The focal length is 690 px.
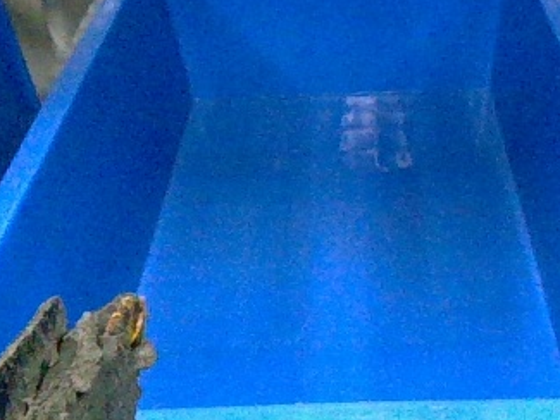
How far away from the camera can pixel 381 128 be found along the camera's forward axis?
2.277 ft

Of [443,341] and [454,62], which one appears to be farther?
[454,62]

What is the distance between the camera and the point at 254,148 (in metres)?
0.692

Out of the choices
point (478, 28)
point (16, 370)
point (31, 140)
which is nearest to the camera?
point (16, 370)

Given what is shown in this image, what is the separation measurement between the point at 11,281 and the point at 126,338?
0.301 m

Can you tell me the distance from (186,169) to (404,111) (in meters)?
0.231

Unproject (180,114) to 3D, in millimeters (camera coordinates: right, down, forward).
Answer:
(-98, -97, 703)

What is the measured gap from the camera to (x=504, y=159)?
2.076ft

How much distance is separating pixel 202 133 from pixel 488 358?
1.238ft

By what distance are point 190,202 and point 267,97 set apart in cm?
16.2

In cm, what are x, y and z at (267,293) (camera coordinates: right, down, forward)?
(-0.8, 6.5, 55.1)

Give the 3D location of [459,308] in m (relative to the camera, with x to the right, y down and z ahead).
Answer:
(0.136, 0.075, 0.514)

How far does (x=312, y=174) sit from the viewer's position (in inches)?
25.70

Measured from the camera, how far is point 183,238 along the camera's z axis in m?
0.606

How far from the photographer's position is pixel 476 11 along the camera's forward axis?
2.152ft

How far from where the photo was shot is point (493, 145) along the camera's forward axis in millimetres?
654

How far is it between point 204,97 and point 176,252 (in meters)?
0.216

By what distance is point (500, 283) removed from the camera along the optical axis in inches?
20.77

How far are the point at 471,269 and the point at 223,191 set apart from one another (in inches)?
9.42

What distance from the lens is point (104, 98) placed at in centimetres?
52.7

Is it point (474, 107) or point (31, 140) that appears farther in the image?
point (474, 107)

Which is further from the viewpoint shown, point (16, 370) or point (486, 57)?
point (486, 57)

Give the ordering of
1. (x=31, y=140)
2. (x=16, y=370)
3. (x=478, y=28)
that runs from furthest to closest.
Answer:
(x=478, y=28), (x=31, y=140), (x=16, y=370)
